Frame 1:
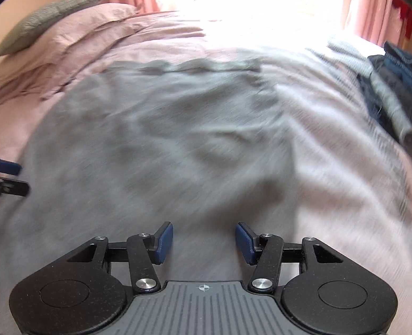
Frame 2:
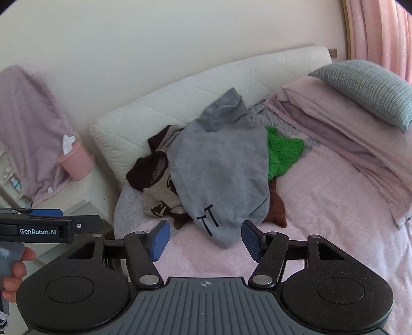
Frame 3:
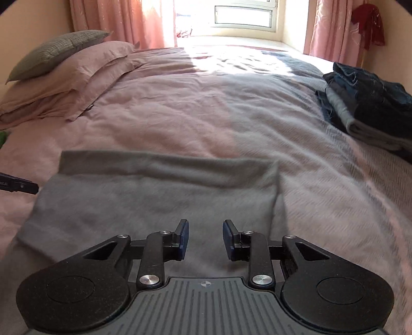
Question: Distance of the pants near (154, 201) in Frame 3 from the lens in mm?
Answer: 261

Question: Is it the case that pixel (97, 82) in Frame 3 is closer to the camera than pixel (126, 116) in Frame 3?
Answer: no

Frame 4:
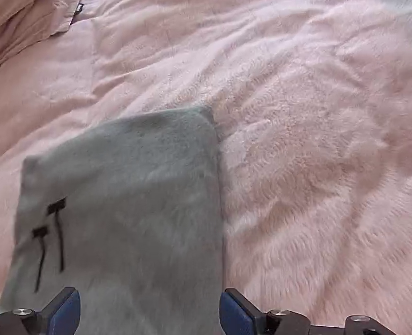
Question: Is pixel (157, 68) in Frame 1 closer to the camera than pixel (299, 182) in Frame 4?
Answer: no

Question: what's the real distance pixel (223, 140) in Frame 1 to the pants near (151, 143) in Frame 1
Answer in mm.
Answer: 77

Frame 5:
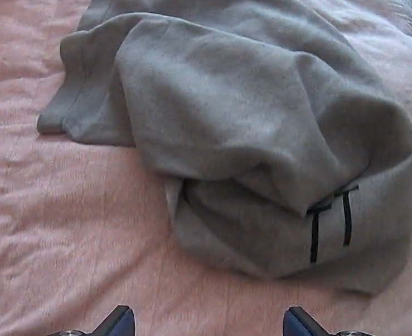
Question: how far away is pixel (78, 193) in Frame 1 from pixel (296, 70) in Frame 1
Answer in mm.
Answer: 373

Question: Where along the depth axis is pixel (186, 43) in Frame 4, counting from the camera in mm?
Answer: 449

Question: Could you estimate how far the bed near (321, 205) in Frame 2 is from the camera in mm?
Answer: 486

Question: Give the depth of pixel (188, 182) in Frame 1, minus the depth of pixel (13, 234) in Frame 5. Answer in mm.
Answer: -253

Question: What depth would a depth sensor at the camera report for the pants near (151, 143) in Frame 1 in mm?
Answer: 206

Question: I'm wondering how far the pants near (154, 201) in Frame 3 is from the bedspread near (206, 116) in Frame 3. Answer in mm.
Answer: 248

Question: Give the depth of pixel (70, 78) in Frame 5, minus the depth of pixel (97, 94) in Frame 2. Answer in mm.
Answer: -173

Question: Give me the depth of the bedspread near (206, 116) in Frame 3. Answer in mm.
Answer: 421

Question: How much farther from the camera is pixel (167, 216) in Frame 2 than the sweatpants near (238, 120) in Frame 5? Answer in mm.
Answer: 195

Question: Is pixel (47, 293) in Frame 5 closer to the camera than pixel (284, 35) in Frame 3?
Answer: yes

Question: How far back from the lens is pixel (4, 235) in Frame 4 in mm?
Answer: 380

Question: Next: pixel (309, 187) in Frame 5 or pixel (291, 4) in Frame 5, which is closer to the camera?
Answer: pixel (309, 187) in Frame 5

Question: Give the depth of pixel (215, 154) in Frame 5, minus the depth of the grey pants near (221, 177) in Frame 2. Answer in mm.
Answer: -181

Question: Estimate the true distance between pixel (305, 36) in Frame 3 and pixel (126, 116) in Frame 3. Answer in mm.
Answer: 1754

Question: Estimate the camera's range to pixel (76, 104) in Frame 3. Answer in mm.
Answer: 468

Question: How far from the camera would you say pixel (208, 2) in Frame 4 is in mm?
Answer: 469

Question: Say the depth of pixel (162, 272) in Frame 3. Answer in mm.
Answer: 62

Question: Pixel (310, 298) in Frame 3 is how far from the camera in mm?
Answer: 44

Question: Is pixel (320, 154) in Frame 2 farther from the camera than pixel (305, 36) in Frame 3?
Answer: no

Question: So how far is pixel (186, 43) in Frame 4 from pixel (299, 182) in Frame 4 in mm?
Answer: 269

